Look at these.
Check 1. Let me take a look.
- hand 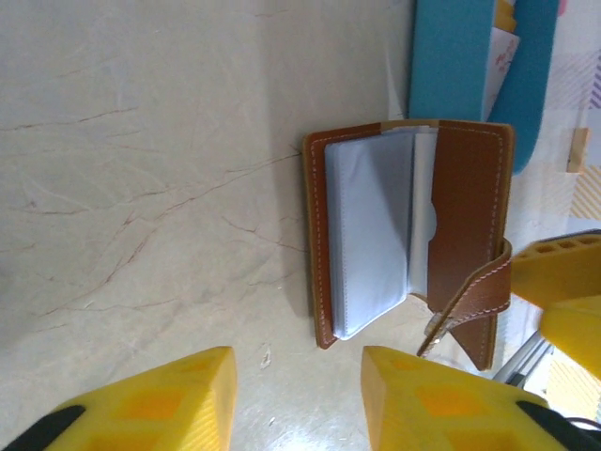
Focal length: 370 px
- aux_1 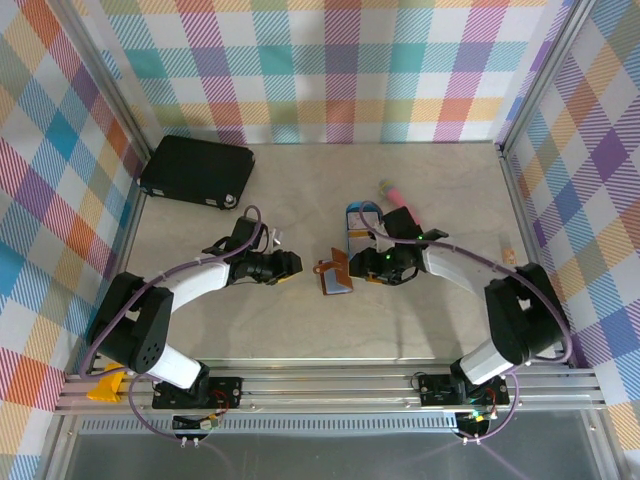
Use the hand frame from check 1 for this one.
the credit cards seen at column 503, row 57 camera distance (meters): 0.23
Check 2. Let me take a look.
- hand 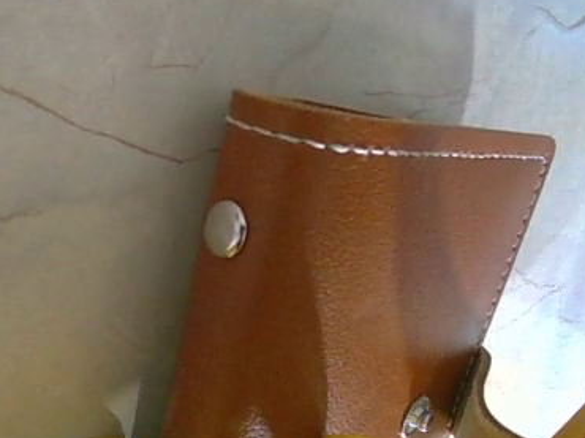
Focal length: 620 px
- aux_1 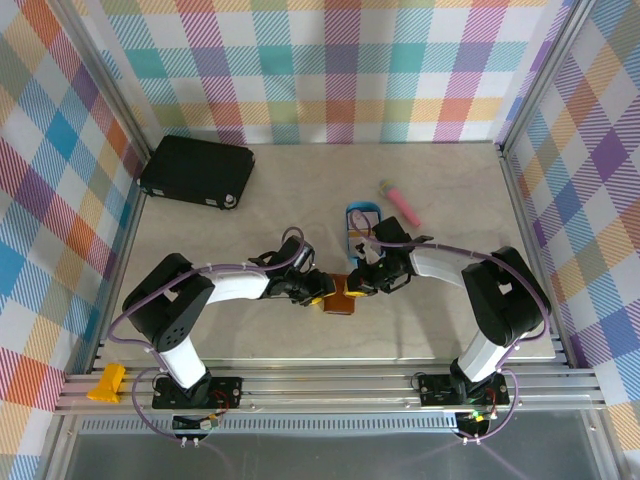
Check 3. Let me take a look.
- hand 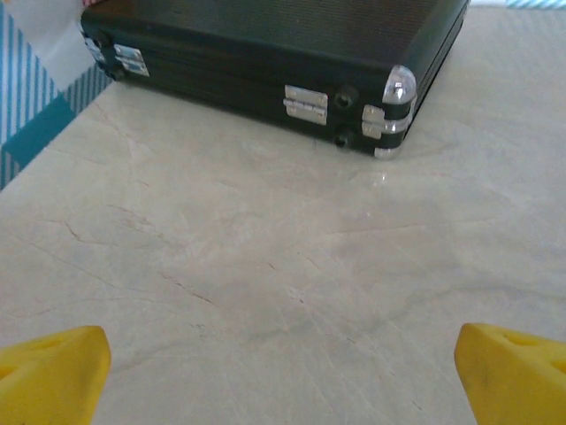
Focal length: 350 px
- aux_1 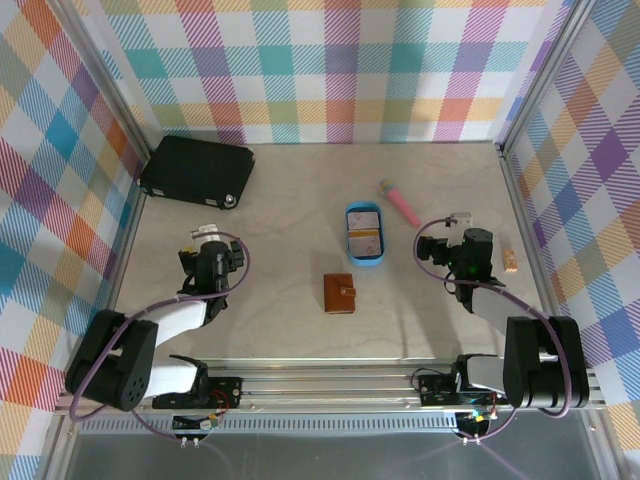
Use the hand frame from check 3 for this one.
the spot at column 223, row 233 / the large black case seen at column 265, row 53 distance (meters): 0.12
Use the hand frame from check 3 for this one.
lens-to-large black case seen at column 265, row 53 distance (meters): 0.23
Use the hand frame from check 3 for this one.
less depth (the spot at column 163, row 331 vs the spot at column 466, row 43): spot at column 163, row 331
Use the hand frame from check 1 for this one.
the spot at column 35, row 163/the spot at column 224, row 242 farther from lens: spot at column 224, row 242
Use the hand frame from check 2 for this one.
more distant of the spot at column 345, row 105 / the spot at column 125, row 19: spot at column 345, row 105
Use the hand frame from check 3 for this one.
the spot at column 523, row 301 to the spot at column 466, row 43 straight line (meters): 0.27
